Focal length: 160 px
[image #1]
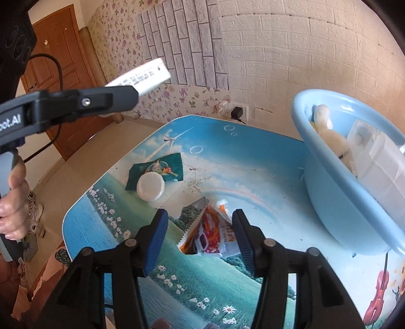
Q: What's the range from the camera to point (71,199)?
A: 100.3 centimetres
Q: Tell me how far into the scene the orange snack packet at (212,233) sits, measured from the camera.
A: 10.8 centimetres
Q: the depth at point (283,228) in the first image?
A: 13.5 centimetres
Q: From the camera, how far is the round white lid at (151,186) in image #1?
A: 18.7 centimetres
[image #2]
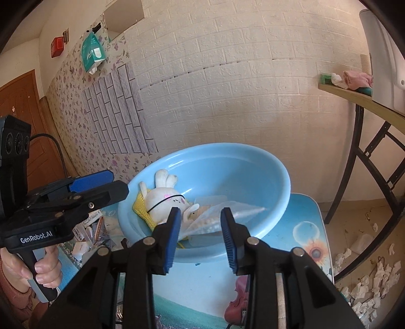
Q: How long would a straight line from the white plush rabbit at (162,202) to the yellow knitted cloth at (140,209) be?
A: 3.5 centimetres
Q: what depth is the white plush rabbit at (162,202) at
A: 22.9 centimetres
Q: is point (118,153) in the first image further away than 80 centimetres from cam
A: yes
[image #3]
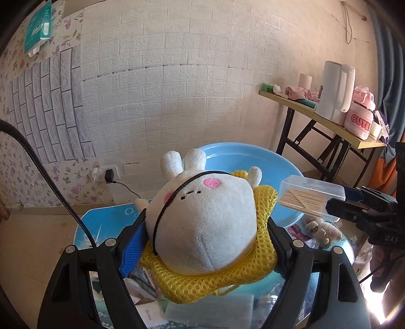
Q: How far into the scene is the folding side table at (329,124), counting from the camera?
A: 37.1 centimetres
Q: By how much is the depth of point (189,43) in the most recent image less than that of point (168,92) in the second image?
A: 18.3 centimetres
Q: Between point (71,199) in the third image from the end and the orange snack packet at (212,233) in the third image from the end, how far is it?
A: 148.2 centimetres
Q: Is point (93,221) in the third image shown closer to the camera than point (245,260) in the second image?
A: no
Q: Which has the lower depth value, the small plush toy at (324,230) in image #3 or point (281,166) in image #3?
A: the small plush toy at (324,230) in image #3
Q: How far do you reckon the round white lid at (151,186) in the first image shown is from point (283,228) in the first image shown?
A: 16.0 centimetres
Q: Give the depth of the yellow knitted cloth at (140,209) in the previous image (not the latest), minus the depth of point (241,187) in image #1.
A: 3.5 centimetres
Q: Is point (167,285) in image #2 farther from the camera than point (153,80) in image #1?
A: yes
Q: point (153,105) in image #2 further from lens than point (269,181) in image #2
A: yes
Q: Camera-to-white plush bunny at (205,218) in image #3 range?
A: 7.6 centimetres
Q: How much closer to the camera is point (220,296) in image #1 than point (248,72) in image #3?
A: 54.3 centimetres
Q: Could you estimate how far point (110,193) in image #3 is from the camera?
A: 82.9 centimetres
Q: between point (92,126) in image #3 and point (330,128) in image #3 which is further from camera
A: point (92,126) in image #3
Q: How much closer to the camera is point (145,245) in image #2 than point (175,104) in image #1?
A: 99.7 centimetres
